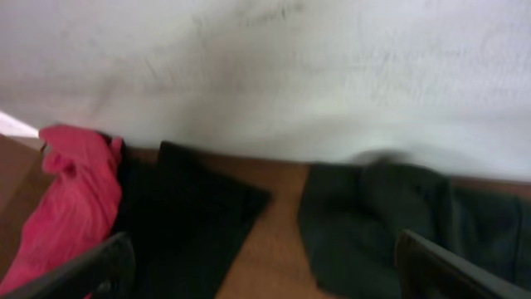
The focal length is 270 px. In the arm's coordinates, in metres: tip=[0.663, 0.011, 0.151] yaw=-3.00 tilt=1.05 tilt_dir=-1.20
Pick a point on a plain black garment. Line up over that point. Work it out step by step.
Plain black garment: pixel (188, 212)
Where the gripper would land: (334, 284)
Error right in the picture ≈ -0.141 m
Error up in the picture ≈ 0.072 m
Picture right, in the arm's axes = (cos(yaw), sin(yaw)) = (cos(-3.00), sin(-3.00)) = (-0.990, -0.141)
Picture up, in the arm's axes = (-sin(yaw), cos(yaw)) = (0.141, -0.990)
Move = error right × picture right + error up × picture up = -0.141 × (-0.990, -0.141) + 0.072 × (0.141, -0.990) = (0.150, -0.051) m
Target = tip + move = (0.663, 0.011) + (0.150, -0.051) = (0.813, -0.040) m
Distance to move = √(0.150² + (-0.051)²) = 0.158 m
Already lined up (within 0.02 m)? 0.158 ≥ 0.02, so no
